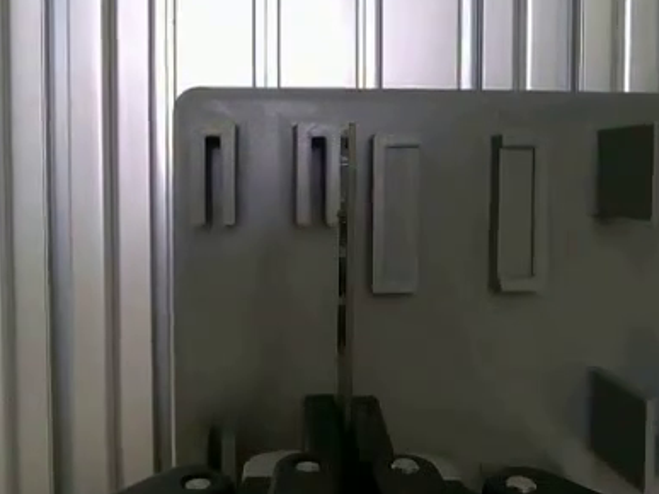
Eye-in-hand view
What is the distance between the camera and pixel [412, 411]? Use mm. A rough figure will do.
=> 262 millimetres.
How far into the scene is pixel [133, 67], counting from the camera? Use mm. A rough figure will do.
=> 246 millimetres.
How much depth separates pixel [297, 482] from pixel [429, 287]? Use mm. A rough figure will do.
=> 152 millimetres.
